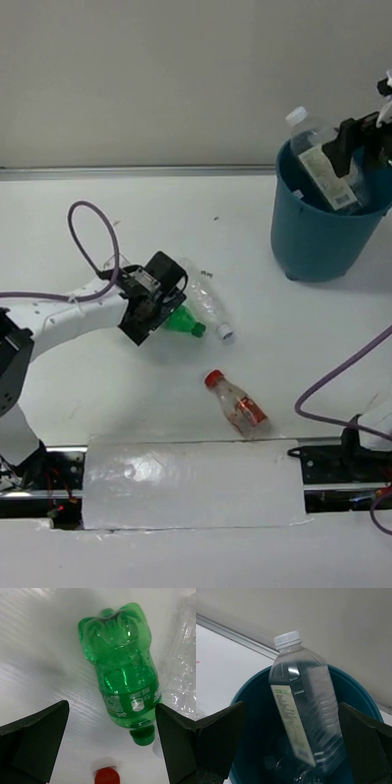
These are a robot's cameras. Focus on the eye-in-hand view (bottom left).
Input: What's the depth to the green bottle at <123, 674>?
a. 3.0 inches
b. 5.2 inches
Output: b. 5.2 inches
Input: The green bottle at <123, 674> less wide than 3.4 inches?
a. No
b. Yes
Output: b. Yes
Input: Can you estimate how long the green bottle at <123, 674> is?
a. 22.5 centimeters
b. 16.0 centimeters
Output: b. 16.0 centimeters
